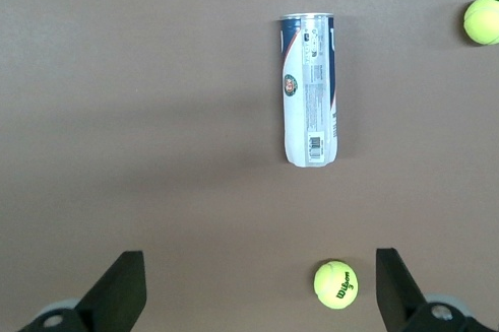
jaw tips to the tennis can forward along the approach axis - 37 cm.
the tennis can offset left or right of the fingertips - 5 cm to the right.
